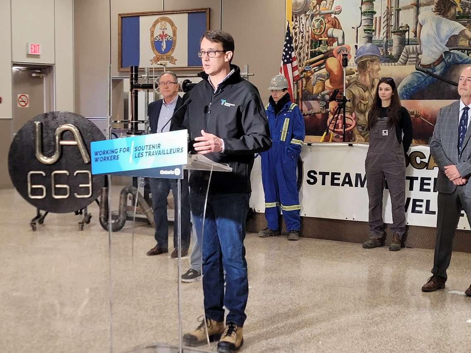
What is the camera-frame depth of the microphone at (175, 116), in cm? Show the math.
Edge pixels: (184, 95), (163, 131)
Physical span across the line of sight ≈ 20.6 cm
Span in the image = sqrt((184 - 163)^2 + (131 - 95)^2) = 42 px
Focal length ≈ 580 px
Distance from the camera = focal length * physical span / span in the image = 580 * 20.6 / 42 = 284.5 cm
